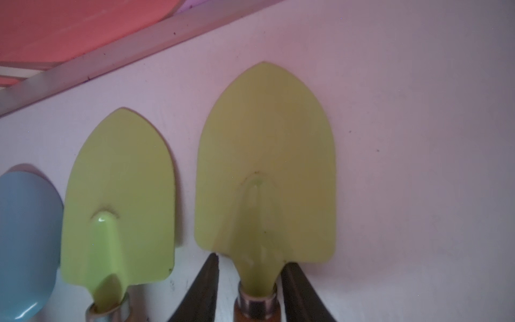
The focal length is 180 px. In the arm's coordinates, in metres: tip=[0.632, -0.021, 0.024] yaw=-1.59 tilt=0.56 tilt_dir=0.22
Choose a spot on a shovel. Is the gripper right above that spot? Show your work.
Shovel: at (117, 245)
Spot straight below the gripper: (249, 263)
Error right in the picture ≈ -0.069 m
Error up in the picture ≈ 0.008 m
Picture right, in the arm's axes = (cos(yaw), sin(yaw)) = (cos(-1.59), sin(-1.59)) = (-0.019, -1.000)
Picture up, in the arm's axes = (-sin(yaw), cos(yaw)) = (1.000, -0.019)
Move = error right · picture right + error up · picture up = -0.069 · (-0.019, -1.000) + 0.008 · (1.000, -0.019) = (0.009, 0.069) m
Goal = tip + move = (0.632, -0.021) + (0.009, 0.069) = (0.641, 0.048) m
Length of the move = √(0.009² + 0.069²) = 0.070 m
Lined up (within 0.02 m)? 0.070 ≥ 0.02, so no
